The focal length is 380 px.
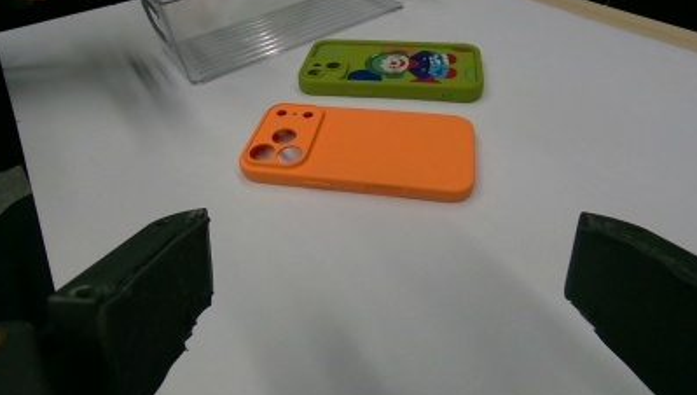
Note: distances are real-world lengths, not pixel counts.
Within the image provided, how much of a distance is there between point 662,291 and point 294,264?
17.0 cm

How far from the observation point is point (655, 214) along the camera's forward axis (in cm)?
21.6

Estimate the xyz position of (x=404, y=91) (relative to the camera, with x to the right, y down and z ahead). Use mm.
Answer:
(44, -84, 300)

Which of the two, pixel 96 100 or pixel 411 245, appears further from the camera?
pixel 96 100

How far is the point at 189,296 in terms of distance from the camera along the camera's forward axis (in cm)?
7.8

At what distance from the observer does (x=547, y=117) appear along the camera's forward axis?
0.913 feet

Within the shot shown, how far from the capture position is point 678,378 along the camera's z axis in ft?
0.219

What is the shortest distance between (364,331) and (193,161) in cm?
17.6

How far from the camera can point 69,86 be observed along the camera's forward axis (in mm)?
359

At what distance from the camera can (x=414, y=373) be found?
0.170m

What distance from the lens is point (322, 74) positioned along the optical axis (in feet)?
1.036

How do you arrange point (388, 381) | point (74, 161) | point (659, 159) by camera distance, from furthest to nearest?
point (74, 161), point (659, 159), point (388, 381)

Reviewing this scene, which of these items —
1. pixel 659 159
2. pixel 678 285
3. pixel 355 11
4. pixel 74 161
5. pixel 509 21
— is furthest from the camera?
pixel 355 11

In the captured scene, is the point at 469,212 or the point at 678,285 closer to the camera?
the point at 678,285

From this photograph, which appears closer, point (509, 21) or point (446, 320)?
point (446, 320)

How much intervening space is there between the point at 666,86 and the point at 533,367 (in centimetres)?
26.5

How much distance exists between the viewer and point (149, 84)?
0.350 m

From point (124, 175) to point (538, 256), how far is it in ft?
0.903

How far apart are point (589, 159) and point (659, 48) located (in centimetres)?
17.8

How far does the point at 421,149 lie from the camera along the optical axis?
0.819 ft

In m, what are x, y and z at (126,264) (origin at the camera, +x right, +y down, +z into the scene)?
(-0.038, 0.012, 0.065)

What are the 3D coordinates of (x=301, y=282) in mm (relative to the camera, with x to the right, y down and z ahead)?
(-25, 46, 205)

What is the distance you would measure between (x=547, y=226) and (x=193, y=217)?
0.199 m
